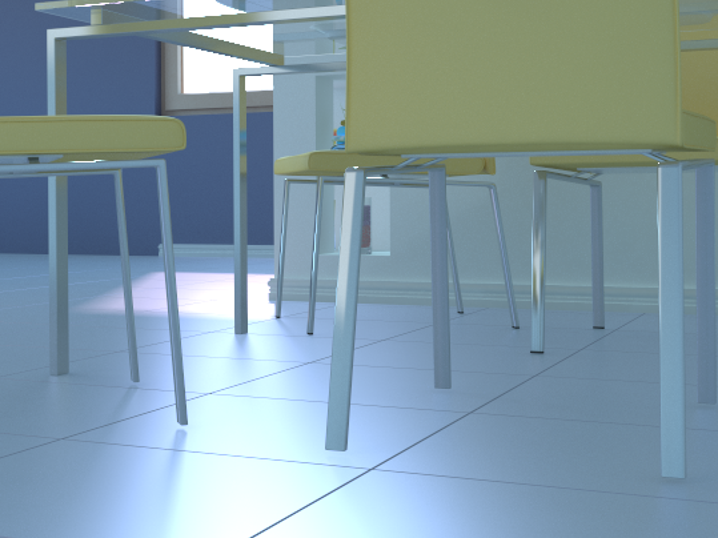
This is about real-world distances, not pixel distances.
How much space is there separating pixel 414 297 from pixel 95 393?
153 centimetres

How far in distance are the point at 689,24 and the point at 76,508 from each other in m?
1.45

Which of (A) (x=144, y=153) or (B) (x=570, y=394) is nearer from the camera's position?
(A) (x=144, y=153)

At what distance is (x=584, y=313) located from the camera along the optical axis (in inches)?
114

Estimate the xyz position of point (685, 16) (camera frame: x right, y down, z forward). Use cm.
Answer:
(54, -42, 198)

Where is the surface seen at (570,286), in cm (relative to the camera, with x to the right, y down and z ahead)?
(53, 4, 298)

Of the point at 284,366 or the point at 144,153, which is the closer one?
the point at 144,153

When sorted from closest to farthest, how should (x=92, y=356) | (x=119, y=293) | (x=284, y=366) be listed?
1. (x=284, y=366)
2. (x=92, y=356)
3. (x=119, y=293)

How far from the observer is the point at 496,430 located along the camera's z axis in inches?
56.6

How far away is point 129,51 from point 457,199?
11.0 feet

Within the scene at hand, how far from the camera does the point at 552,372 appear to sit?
1923 millimetres

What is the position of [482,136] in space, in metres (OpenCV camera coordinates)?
(0.13, -0.14, 1.25)

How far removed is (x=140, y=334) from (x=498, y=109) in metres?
1.38

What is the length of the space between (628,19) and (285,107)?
6.94 feet

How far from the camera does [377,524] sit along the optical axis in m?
1.02

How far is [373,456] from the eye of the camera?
1293 millimetres

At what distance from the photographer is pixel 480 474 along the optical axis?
47.6 inches

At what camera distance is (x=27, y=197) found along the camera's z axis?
6.28 m

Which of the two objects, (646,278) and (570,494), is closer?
(570,494)

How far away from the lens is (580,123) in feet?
4.00

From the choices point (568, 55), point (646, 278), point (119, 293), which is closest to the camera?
point (568, 55)

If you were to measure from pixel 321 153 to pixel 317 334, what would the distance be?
1.23ft

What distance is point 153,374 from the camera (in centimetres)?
189
